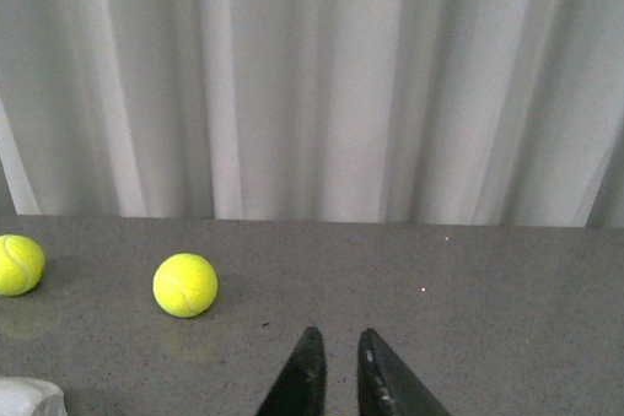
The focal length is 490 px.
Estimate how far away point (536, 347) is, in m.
0.497
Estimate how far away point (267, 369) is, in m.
0.464
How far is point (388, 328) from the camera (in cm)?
51.7
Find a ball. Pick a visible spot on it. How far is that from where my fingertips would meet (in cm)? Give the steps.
Where the fingertips would meet: pixel (327, 341), depth ≈ 10.0 cm
Ball: pixel (186, 280), depth ≈ 49.7 cm
Ahead = object depth - fingertip depth = 49.7 - 10.0 = 39.7 cm
Right of the fingertips ≈ -11.3 cm
Down from the fingertips ≈ 2.7 cm
Straight-line distance = √(ahead² + right² + down²) = √(39.7² + (-11.3)² + 2.7²) = 41.4 cm
